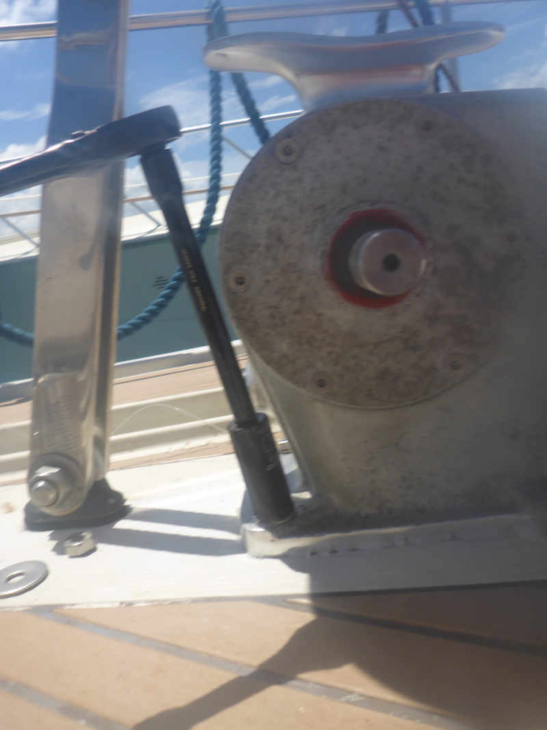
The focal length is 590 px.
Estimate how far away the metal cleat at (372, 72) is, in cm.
30.7
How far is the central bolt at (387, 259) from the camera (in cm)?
26.8
